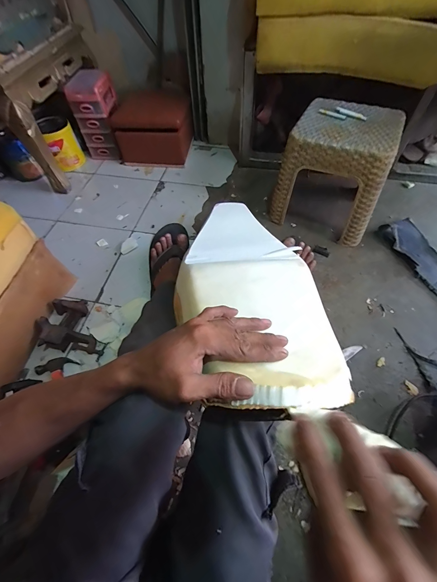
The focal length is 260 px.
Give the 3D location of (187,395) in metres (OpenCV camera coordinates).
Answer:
(-0.028, 0.093, 0.232)

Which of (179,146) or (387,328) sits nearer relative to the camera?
(387,328)

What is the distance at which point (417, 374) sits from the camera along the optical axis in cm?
62.5

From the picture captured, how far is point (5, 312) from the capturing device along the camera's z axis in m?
0.579

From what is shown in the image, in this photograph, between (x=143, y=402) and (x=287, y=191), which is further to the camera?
(x=287, y=191)

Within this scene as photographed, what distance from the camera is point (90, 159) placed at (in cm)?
111.9

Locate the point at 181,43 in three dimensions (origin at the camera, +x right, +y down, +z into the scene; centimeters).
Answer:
(-14.4, -96.0, 100.7)

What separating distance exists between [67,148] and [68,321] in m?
0.755

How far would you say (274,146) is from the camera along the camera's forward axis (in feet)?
3.669

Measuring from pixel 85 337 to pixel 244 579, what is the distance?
587mm

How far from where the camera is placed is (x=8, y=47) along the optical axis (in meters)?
0.790

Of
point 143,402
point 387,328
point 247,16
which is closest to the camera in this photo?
point 143,402

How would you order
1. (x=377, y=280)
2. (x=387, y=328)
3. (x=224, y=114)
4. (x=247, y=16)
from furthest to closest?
(x=224, y=114) → (x=247, y=16) → (x=377, y=280) → (x=387, y=328)

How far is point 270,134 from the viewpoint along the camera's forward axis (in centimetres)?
109.7

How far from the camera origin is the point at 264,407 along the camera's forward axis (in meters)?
0.243

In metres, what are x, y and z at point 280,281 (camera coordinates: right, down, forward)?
(0.102, -0.016, 0.429)

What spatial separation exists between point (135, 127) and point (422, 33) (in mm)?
915

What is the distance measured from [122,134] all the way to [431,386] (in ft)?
4.169

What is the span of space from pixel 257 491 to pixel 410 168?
1.237 meters

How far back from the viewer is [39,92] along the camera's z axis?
840 millimetres

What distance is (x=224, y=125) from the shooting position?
1.171 m

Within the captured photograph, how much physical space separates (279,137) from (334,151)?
49.8cm

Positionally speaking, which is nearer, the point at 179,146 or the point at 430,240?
the point at 430,240
